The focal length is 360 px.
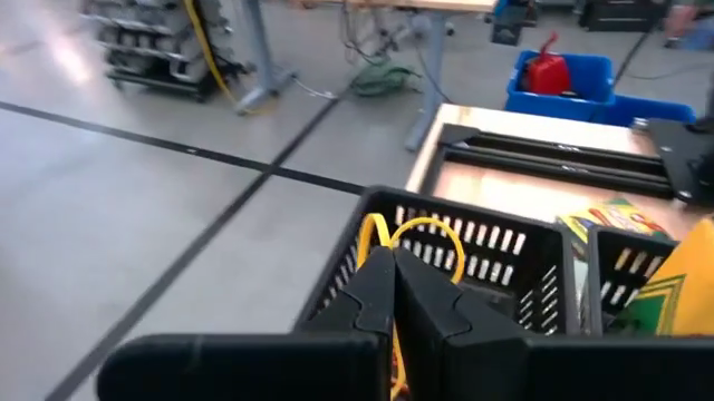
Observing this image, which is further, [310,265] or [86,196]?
[86,196]

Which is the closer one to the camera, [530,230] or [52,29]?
[530,230]

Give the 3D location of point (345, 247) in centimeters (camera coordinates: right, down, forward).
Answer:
(-0.8, 2.3, 18.9)

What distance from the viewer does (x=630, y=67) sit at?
2.716 metres

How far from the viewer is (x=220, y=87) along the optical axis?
8.918 feet

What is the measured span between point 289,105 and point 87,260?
150.4cm

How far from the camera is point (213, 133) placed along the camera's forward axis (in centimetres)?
228.7

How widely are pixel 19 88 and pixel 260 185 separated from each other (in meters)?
2.628

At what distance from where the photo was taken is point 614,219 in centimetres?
43.4

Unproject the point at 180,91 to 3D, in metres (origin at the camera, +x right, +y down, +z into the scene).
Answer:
(-1.375, -0.859, 2.744)

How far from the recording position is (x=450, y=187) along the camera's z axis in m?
0.533

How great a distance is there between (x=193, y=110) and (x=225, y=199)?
106.9 cm

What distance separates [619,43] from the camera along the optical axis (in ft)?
9.691

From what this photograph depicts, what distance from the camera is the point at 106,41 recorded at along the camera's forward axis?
8.431 ft

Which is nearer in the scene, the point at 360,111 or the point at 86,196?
the point at 86,196

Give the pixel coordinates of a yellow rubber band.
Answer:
(427, 232)

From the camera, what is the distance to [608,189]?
50.9 centimetres

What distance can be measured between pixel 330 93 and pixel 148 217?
1.471 meters
